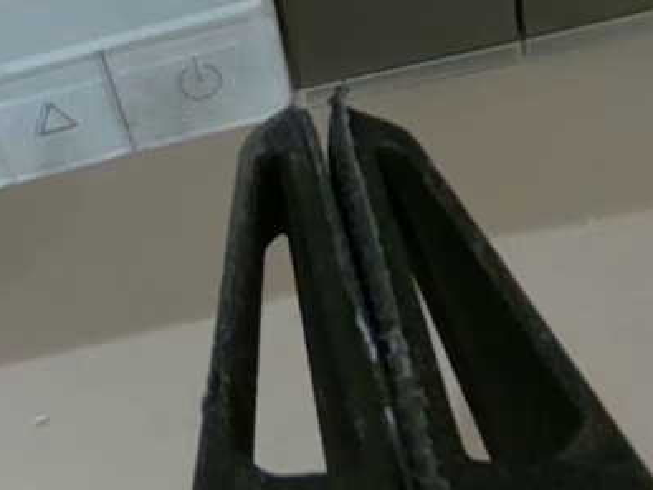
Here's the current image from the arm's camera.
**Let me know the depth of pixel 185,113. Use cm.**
Pixel 185,113 sits about 13.0 centimetres away.

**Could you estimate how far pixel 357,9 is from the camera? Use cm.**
Roughly 13.2 centimetres from the viewpoint.

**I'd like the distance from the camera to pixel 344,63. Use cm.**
Approximately 13.6 centimetres.

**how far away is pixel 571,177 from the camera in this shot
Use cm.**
Around 17.1 centimetres.

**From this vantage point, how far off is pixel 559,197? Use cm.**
17.2 centimetres.

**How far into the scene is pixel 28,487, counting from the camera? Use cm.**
Roughly 18.9 centimetres from the viewpoint.

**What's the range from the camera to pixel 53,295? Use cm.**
Approximately 16.4 centimetres.

